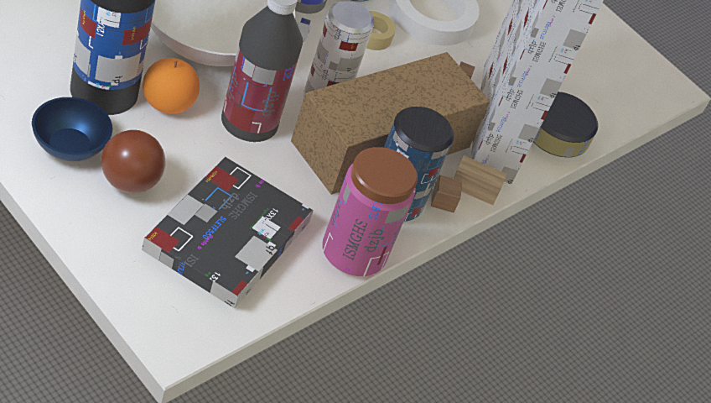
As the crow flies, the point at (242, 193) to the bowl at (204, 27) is 0.28 meters.
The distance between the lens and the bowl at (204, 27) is 1.61 meters.
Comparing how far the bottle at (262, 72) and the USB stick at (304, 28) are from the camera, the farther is the USB stick.
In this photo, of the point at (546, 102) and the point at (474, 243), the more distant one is the point at (474, 243).
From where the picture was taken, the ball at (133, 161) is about 1.37 meters away.
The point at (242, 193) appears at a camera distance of 1.42 meters.
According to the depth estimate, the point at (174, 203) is 1.42 meters from the camera.
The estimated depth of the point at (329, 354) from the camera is 2.27 meters.
